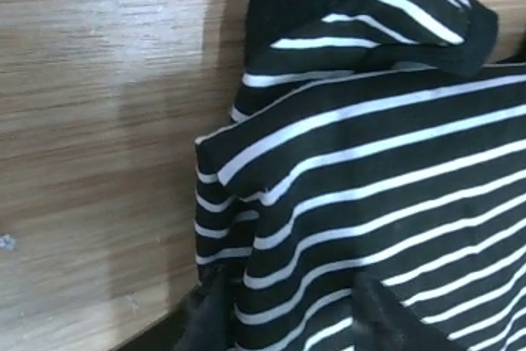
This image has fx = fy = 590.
1. Would the centre of the photo get closer to the small white scrap at pixel (2, 241) if the small white scrap at pixel (2, 241) were nudged slightly rightward?
[A] no [B] yes
[B] yes
2. Cropping away the half of the image with the small white scrap at pixel (2, 241), which half would be kept, right or left?
[A] right [B] left
[A] right
